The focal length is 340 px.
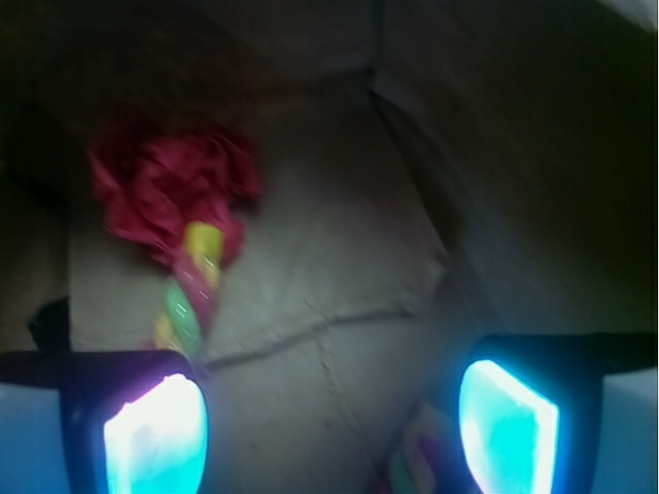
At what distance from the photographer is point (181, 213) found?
0.436ft

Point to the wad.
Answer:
(170, 190)

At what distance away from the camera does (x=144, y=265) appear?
0.480 ft
